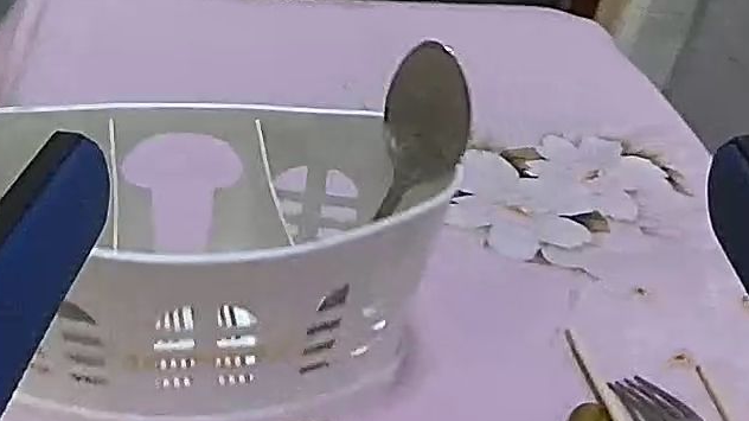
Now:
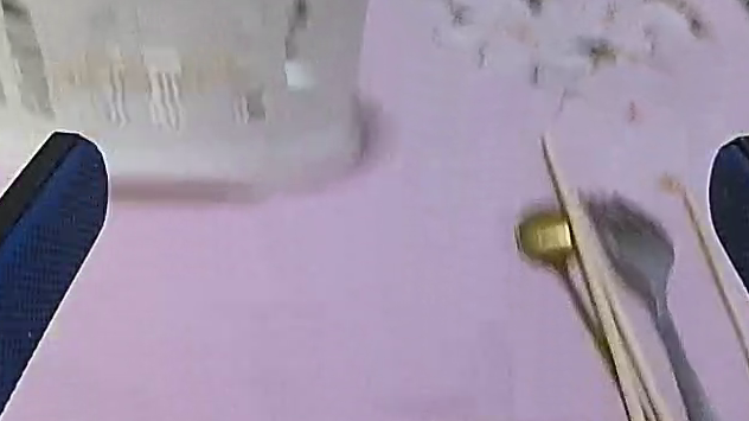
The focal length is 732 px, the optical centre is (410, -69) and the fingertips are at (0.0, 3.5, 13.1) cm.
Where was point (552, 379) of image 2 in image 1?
out of view
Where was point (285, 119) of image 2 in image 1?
[349, 365]
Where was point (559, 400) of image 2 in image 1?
out of view
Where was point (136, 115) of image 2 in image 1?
[202, 381]
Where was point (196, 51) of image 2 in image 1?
[273, 330]
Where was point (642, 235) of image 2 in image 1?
[675, 419]
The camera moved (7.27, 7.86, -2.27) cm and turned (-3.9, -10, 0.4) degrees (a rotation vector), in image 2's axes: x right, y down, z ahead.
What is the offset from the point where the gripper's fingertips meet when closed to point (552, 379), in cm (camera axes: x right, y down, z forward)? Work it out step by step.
Same point in image 1: out of view, so can't triangulate
Estimated depth ~ 22.4 cm
Right of the camera ~ 5.1 cm
Down from the camera ~ 16.1 cm
From the fingertips = (right, down, depth) - fingertips = (5.1, 16.1, 22.4) - (0.0, 3.5, 13.1) = (5.1, 12.6, 9.3) cm
Is that point where the fingertips would close? no
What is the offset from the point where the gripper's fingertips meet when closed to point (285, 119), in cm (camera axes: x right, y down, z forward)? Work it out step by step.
Same point in image 1: (349, 365)
Lens distortion: significant, but it mostly cancels in the depth
Without the rotation = (349, 365) rotated by (3.9, 10, -0.4) degrees = (480, 300)
Parallax in x = 480 - 285 = 195 px
Pixels from centre = 480 - 410 = 70 px
Depth = (focal length * move right - pixels from centre * move ahead) / parallax = (732 * 7.27 - 70 * (-2.27)) / 195 = (5321.64 - (-158.9)) / 195 = 5480.54 / 195 = 28.1 cm
Right of the camera ~ -5.0 cm
Down from the camera ~ 7.4 cm
From the fingertips = (right, down, depth) - fingertips = (-5.0, 7.4, 28.1) - (0.0, 3.5, 13.1) = (-5.0, 3.9, 15.0) cm
Is that point where the fingertips would close? no
